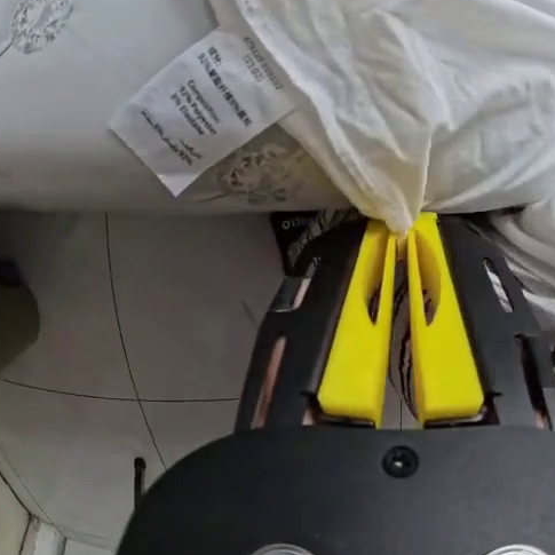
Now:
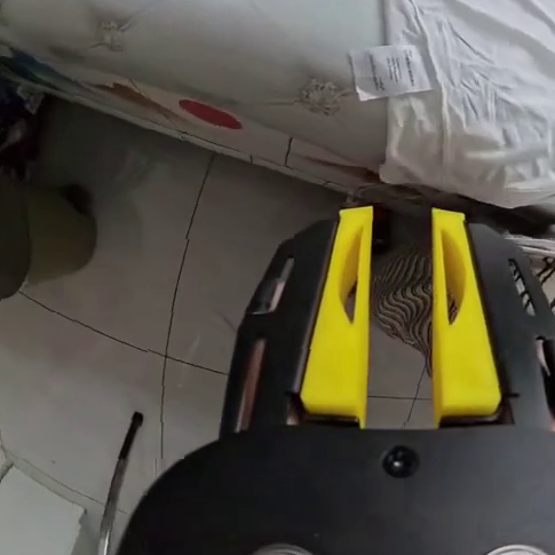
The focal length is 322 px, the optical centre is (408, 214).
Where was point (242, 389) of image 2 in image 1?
on the gripper
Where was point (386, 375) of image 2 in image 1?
hidden
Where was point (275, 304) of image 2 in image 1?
on the gripper
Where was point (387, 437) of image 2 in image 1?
on the gripper
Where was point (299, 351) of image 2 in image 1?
on the gripper
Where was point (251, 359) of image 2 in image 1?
on the gripper
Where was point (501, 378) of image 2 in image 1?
on the gripper
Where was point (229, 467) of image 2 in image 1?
on the gripper
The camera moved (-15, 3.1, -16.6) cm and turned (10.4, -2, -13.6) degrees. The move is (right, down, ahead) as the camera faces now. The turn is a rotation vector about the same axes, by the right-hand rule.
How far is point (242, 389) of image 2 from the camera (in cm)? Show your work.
Match in image 1: it moves with the camera, so can't triangulate
Estimated depth: about 6.0 cm
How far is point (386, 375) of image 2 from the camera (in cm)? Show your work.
Match in image 1: hidden, so can't triangulate
Estimated depth: about 101.5 cm
